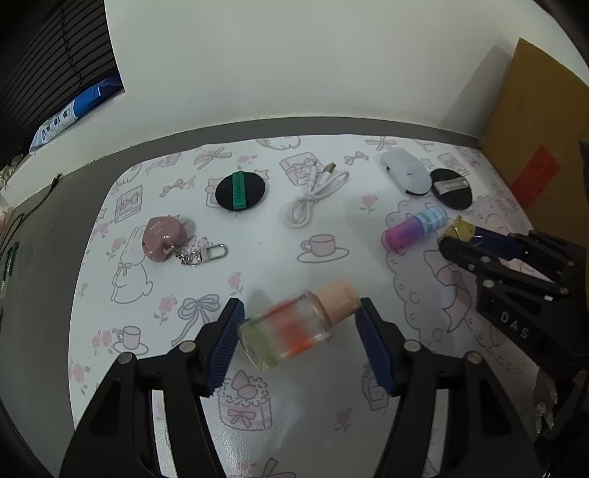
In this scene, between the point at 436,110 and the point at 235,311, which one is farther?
the point at 436,110

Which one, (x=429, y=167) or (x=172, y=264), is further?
(x=429, y=167)

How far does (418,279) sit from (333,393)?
9.9 centimetres

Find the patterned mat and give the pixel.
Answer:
[331, 423]

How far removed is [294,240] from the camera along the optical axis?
0.163 meters

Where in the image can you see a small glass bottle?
[295, 333]

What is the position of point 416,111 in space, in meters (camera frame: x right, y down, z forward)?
(0.168, -0.191, 0.255)

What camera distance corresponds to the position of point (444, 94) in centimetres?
22.3

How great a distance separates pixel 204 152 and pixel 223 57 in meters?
0.115

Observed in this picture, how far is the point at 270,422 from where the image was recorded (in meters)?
0.100

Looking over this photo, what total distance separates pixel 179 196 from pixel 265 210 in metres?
0.087

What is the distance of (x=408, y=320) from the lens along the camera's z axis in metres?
0.133

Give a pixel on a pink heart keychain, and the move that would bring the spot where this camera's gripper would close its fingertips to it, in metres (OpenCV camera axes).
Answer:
[164, 239], offset (-0.096, -0.037, 0.010)

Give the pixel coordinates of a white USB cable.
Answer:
(317, 199)

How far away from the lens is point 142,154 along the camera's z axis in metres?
0.228

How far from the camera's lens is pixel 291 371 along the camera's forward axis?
11.7cm

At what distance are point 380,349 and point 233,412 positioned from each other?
0.310ft

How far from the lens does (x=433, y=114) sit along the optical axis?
0.840ft

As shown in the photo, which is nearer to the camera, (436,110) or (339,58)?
(339,58)

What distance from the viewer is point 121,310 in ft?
0.420

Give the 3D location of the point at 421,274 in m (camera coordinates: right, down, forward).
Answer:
(0.090, 0.023, 0.150)
